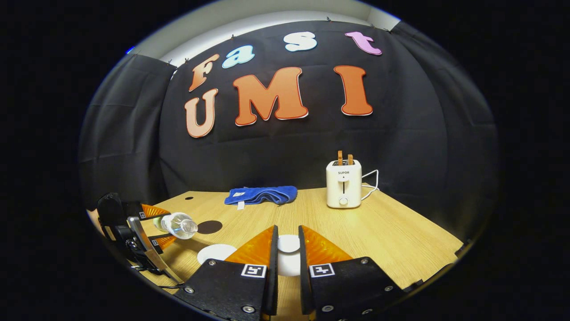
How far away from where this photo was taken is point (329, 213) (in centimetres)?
40.6

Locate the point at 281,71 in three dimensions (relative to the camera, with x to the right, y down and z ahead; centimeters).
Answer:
(-2.4, -50.9, 55.7)

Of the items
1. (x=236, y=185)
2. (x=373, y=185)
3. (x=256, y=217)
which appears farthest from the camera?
(x=236, y=185)

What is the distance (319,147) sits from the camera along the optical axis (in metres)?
0.60

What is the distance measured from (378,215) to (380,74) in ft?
2.20

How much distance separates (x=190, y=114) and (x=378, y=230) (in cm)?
107.7

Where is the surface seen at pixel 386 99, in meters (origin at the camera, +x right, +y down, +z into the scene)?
(0.441, -0.322, 0.447)

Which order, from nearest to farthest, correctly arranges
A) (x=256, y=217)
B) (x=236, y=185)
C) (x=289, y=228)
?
(x=289, y=228) < (x=256, y=217) < (x=236, y=185)

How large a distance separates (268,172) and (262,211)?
9.19 inches

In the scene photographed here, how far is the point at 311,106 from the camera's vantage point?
0.56m

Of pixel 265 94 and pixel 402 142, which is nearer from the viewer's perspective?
pixel 402 142

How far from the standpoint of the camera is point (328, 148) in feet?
1.93

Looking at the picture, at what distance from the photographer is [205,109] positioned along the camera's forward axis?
672 mm

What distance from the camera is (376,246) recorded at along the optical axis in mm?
197

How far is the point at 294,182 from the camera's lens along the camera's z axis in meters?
0.66

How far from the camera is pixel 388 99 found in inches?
17.45

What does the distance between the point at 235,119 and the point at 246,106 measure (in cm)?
9.0

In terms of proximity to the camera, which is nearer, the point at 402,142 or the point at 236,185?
the point at 402,142

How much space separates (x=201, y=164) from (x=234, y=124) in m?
0.34

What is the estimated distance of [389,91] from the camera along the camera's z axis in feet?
1.41

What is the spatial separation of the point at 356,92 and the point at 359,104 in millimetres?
64

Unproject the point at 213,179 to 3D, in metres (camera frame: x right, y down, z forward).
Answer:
(-0.419, 0.097, 0.739)
